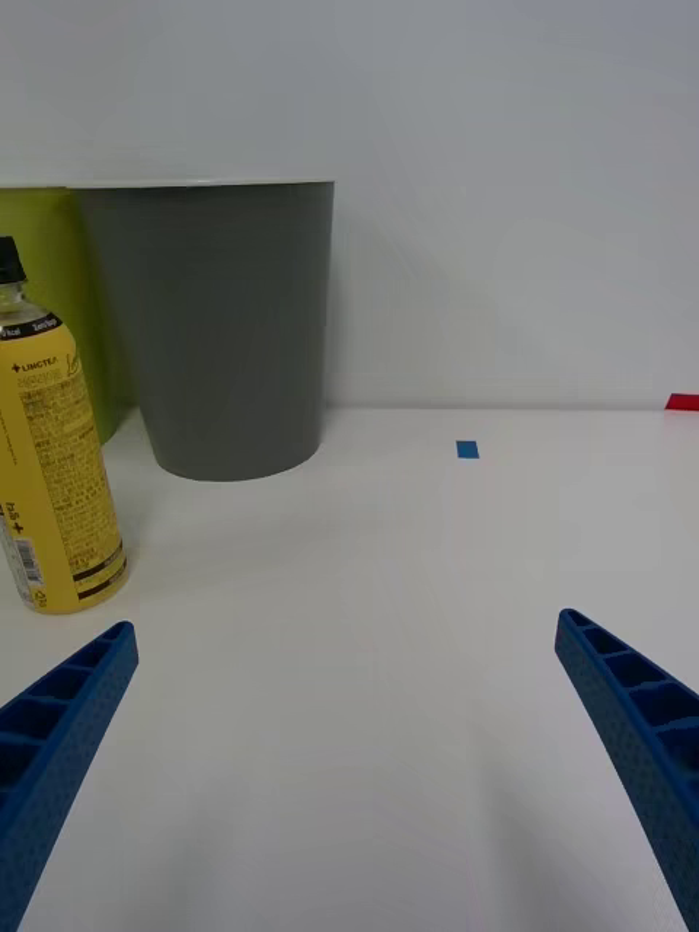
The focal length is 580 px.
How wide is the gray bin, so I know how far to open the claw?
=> about 167 mm
